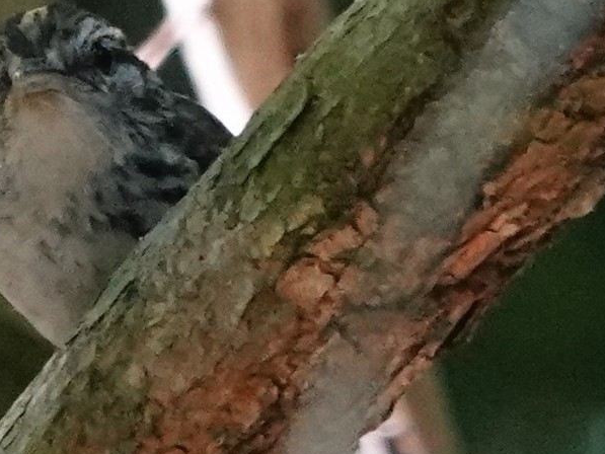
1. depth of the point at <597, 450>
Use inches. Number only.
24.3
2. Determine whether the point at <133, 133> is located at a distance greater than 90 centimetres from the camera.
No
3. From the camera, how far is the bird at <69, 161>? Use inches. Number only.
16.6
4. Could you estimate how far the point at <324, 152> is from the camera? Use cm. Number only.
31.4
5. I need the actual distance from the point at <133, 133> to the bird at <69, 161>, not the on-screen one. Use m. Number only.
0.017
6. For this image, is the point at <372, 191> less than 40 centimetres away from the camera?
Yes
